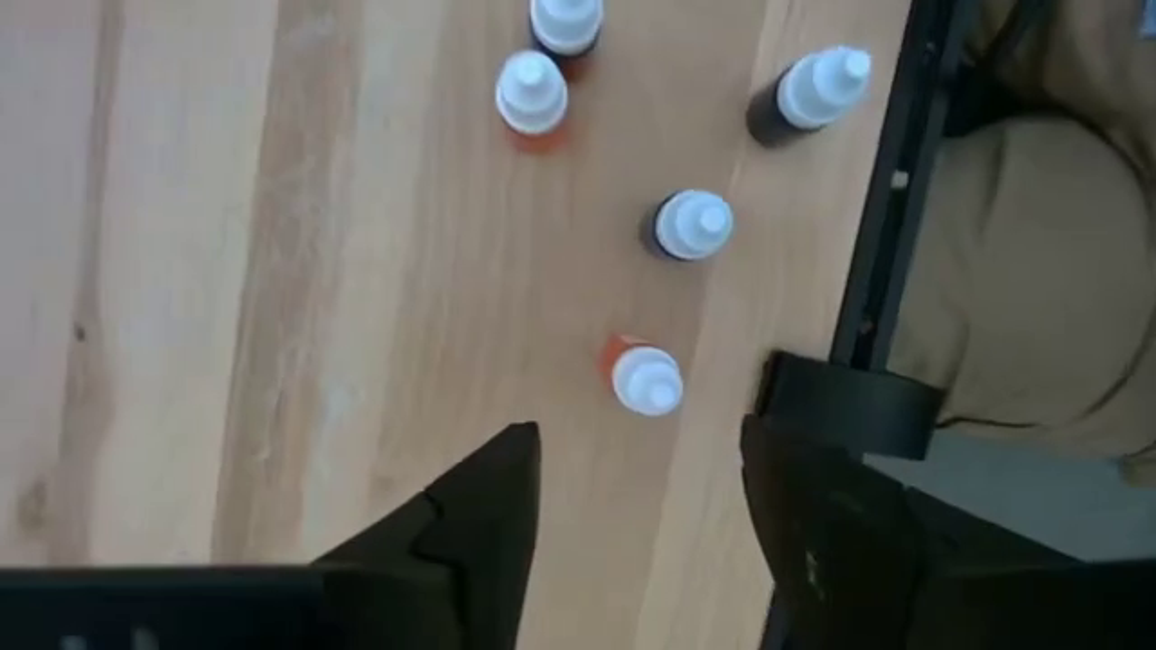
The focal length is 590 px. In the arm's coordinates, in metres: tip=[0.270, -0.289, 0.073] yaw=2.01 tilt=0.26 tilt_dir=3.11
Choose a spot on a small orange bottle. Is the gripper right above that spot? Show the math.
Small orange bottle: at (640, 371)
Where the gripper would land: (589, 367)
Error right in the image ≈ 0.008 m
Error up in the image ≈ 0.005 m
Image right, in the arm's axes = (cos(yaw), sin(yaw)) = (cos(2.01), sin(2.01)) = (-0.425, 0.905)
Image up, in the arm's axes = (-sin(yaw), cos(yaw)) = (-0.905, -0.425)
Move = error right × image right + error up × image up = 0.008 × (-0.425, 0.905) + 0.005 × (-0.905, -0.425) = (-0.008, 0.005) m
Target = tip + move = (0.270, -0.289) + (-0.008, 0.005) = (0.262, -0.284) m
Distance to move = √((-0.008)² + 0.005²) = 0.009 m
Lined up (within 0.02 m)? 0.009 < 0.02, so yes
